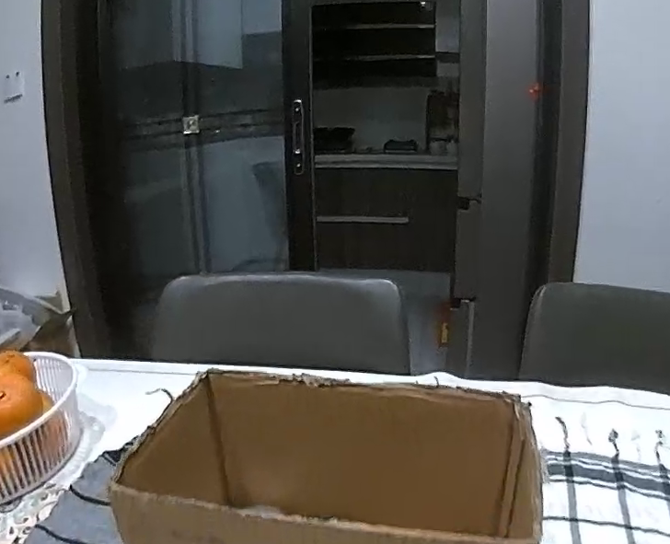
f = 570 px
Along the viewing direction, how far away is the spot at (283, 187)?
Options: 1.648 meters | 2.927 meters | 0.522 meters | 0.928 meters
1.648 meters
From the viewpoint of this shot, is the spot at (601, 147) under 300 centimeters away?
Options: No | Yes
Yes
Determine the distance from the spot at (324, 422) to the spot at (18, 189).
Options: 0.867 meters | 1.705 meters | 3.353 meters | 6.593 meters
1.705 meters
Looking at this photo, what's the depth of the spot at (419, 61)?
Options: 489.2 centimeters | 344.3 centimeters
344.3 centimeters
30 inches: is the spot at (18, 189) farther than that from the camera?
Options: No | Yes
Yes
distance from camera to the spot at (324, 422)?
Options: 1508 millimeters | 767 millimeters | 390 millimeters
390 millimeters
